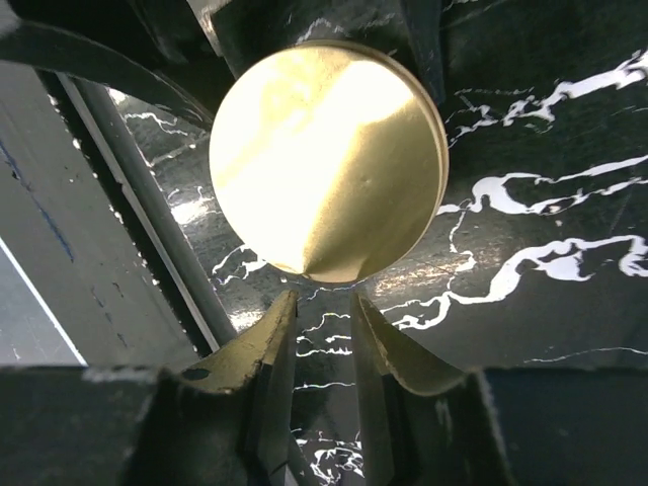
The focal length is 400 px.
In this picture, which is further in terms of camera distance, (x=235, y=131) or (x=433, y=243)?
(x=433, y=243)

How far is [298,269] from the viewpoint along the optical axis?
5.81 inches

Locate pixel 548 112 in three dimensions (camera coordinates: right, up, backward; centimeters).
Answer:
(9.2, 5.6, -16.5)

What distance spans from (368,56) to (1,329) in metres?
0.410

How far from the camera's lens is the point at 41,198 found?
0.272 metres

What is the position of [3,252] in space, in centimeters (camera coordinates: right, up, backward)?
(-25.4, -0.4, -30.7)

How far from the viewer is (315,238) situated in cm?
14.0

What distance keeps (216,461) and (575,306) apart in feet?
0.640

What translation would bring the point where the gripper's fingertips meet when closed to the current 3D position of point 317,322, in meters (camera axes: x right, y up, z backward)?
(-0.005, -0.027, -0.098)

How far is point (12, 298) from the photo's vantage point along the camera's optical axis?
0.329 m

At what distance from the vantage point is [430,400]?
0.141 feet

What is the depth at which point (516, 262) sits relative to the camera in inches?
7.65

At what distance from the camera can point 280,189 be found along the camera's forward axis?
13.6cm

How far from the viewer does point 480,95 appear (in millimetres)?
170

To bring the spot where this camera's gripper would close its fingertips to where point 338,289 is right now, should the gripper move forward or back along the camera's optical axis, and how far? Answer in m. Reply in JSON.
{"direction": "forward", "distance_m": 0.083}

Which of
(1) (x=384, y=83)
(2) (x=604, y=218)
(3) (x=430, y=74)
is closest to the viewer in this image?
(1) (x=384, y=83)

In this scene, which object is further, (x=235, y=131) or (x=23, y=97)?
(x=23, y=97)

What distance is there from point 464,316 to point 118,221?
0.736ft

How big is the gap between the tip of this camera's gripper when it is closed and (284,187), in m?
0.044

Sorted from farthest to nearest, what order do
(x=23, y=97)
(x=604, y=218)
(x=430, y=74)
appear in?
(x=23, y=97) > (x=604, y=218) > (x=430, y=74)

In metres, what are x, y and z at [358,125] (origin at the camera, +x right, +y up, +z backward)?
(0.009, 0.037, -0.121)

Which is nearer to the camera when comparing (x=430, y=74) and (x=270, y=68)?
(x=270, y=68)

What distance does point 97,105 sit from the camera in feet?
0.769

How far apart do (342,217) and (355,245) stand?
1.1 centimetres

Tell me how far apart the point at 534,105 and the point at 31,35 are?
0.173 meters

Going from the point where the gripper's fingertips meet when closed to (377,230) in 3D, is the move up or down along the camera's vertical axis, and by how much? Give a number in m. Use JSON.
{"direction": "up", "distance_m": 0.025}

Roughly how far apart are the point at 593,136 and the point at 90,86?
0.864 ft
